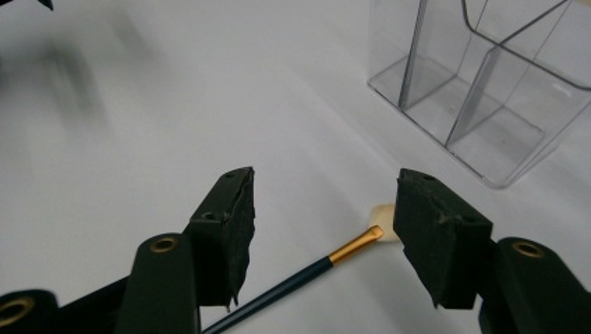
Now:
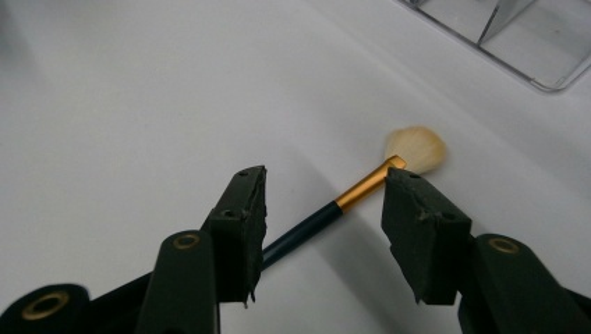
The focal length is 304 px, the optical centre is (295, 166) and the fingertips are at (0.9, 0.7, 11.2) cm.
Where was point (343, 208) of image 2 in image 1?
[334, 262]
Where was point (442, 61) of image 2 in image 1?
[418, 155]
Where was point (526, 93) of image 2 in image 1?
[479, 186]
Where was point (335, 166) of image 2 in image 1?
[326, 231]
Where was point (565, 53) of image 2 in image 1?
[508, 158]
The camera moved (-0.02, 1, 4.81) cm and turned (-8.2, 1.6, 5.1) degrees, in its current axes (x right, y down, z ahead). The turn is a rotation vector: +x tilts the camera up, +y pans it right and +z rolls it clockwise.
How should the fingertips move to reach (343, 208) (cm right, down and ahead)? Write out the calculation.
In image 1: (334, 262)
Lens distortion: small
Without the rotation = (334, 262) rotated by (8.2, -1.6, -5.1) degrees = (330, 212)
Shift in x = 330 − 343 = -13 px
Pixels from centre = 330 − 295 = 35 px
Depth = (focal length × move right − pixels from centre × move ahead) ÷ shift = (304 × (-0.02) − 35 × 4.81) ÷ (-13) = (-6.08 − 168.35) ÷ (-13) = -174.43 ÷ (-13) = 13.4 cm
Right of the camera = (x − centre x) × depth ÷ focal length = (343 − 295) × 13.4 ÷ 304 = 2.1 cm
Down from the camera = (y − centre y) × depth ÷ focal length = (208 − 166) × 13.4 ÷ 304 = 1.9 cm
Offset = (right, down, depth) − fingertips = (2.1, 1.9, 13.4) − (0.9, 0.7, 11.2) = (1.2, 1.2, 2.2) cm
Between the fingers? no
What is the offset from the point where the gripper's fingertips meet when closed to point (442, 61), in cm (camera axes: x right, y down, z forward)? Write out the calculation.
In image 1: (418, 155)
Lens distortion: small
Without the rotation = (418, 155) rotated by (8.2, -1.6, -5.1) degrees = (407, 101)
Shift in y = 101 − 61 = 40 px
Pixels from centre = 101 − 166 = -65 px
Depth = (focal length × move down − pixels from centre × move ahead) ÷ shift = (304 × 1 − (-65) × 4.81) ÷ 40 = (304 − (-312.65)) ÷ 40 = 616.65 ÷ 40 = 15.4 cm
Right of the camera = (x − centre x) × depth ÷ focal length = (442 − 295) × 15.4 ÷ 304 = 7.4 cm
Down from the camera = (y − centre y) × depth ÷ focal length = (61 − 166) × 15.4 ÷ 304 = -5.3 cm
Offset = (right, down, depth) − fingertips = (7.4, -5.3, 15.4) − (0.9, 0.7, 11.2) = (6.5, -6.0, 4.2) cm
Between the fingers? no
